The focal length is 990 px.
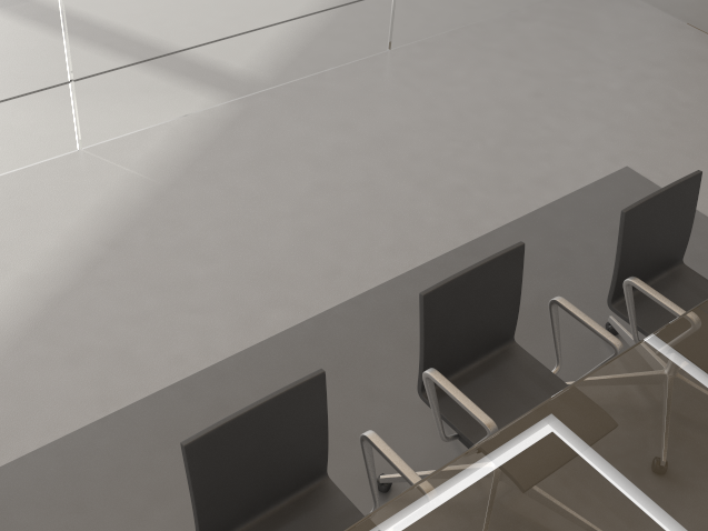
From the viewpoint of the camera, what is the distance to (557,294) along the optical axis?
4050 mm

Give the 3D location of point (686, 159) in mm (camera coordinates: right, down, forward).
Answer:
(1664, -531, 4910)

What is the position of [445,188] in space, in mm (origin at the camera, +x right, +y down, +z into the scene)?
(424, -359, 4571)

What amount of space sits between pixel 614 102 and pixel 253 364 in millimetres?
2723

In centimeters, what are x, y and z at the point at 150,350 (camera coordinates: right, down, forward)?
(-75, 31, 366)

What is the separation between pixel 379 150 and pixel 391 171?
18 cm

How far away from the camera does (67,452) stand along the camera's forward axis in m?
3.27

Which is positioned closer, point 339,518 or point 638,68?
point 339,518

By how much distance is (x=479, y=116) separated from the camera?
5081 millimetres

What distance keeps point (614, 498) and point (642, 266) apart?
120 cm

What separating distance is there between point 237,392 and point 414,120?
203 centimetres

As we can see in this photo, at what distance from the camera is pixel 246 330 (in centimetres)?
377

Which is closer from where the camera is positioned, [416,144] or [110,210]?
[110,210]

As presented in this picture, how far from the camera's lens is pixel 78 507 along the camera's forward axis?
10.2 feet

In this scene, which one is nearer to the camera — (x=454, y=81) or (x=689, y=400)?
(x=689, y=400)

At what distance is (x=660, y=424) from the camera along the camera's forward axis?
2.59 m

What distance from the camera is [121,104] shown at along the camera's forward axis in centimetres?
460

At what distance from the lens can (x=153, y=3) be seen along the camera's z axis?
173 inches

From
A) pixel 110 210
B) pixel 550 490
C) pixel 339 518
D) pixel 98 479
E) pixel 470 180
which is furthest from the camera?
pixel 470 180

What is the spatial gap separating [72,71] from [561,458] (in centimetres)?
288

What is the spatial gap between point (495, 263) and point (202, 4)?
2308 millimetres

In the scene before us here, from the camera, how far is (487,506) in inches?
92.7

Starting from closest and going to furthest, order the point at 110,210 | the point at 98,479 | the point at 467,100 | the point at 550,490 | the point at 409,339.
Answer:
the point at 550,490 < the point at 98,479 < the point at 409,339 < the point at 110,210 < the point at 467,100
